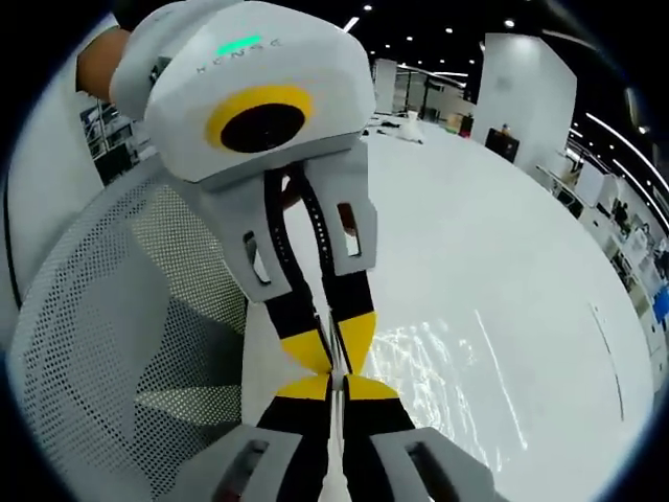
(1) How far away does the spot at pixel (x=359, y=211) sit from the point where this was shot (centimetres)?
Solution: 10.6 centimetres
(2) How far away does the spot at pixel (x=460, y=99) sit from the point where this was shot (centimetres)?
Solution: 291.8 centimetres
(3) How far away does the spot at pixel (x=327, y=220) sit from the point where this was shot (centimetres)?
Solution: 10.4 centimetres
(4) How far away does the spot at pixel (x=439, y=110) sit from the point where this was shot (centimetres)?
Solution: 348.3 centimetres
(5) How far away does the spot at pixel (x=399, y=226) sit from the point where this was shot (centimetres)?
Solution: 30.6 centimetres
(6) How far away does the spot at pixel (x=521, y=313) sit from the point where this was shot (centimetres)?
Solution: 20.7 centimetres
